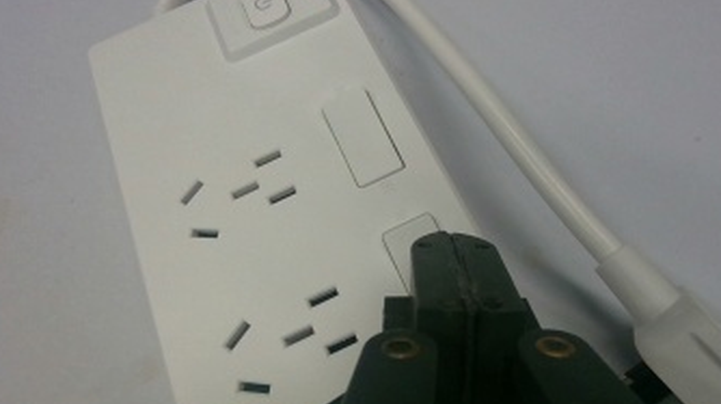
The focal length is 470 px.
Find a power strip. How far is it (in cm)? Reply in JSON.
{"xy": [286, 184], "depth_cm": 12.8}
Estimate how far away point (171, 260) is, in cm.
12.6
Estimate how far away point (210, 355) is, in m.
0.116
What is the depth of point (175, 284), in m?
0.124
